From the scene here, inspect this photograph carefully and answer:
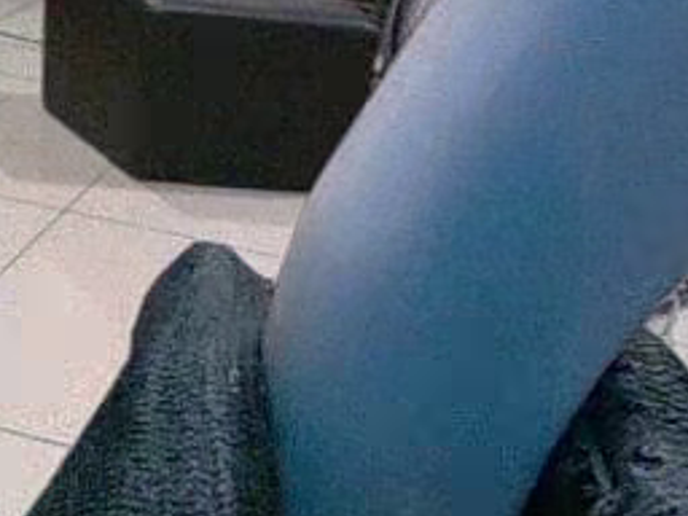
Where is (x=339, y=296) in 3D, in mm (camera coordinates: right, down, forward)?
(0, 2, 71)

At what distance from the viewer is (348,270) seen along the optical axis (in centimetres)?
7.0

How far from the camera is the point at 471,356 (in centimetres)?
6.7

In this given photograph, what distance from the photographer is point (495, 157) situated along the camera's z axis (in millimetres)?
64

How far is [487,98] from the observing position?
0.212 feet

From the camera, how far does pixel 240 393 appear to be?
2.88 inches

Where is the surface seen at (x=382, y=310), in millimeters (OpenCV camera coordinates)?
(2, 3, 68)

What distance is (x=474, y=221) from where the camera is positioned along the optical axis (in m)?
0.065

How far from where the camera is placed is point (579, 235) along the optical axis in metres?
0.064

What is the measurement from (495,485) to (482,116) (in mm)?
23

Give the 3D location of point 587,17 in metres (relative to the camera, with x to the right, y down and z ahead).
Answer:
(0.014, -0.014, 0.063)

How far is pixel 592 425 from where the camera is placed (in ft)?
0.236

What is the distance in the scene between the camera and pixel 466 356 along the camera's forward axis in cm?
6.7

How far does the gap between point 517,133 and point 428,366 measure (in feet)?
0.050
